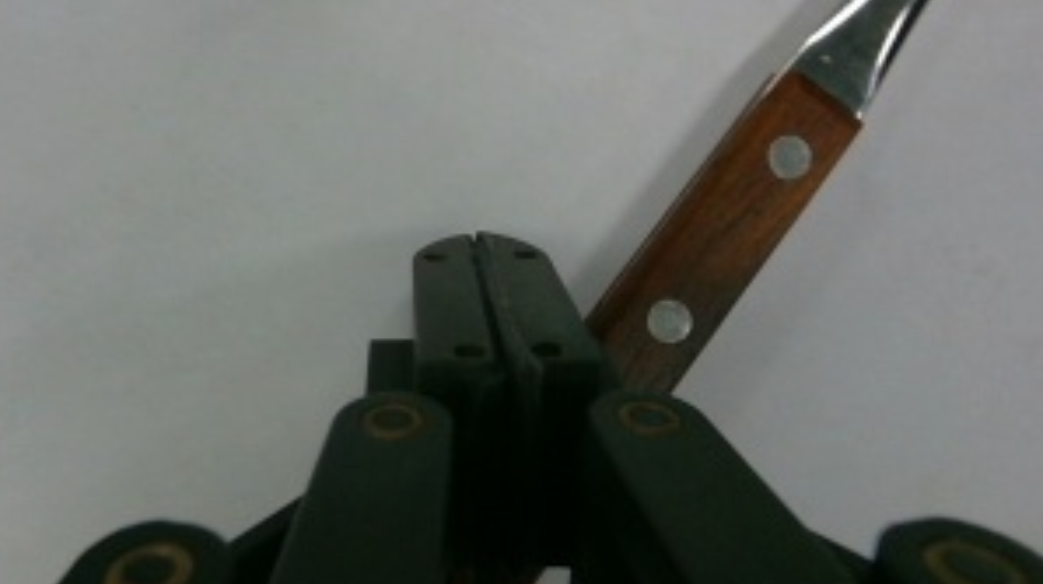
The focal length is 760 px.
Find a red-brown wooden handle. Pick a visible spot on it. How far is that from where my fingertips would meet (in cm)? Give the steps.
Where the fingertips would meet: pixel (477, 296), depth ≈ 11.4 cm
Red-brown wooden handle: pixel (694, 267), depth ≈ 10.2 cm
Forward = object depth - fingertip depth = 10.2 - 11.4 = -1.2 cm
Right of the fingertips ≈ 2.8 cm
Down from the fingertips ≈ -0.5 cm
Distance = √(forward² + right² + down²) = √((-1.2)² + 2.8² + (-0.5)²) = 3.1 cm
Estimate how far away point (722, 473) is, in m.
0.06
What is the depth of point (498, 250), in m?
0.10
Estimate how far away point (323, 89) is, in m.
0.11
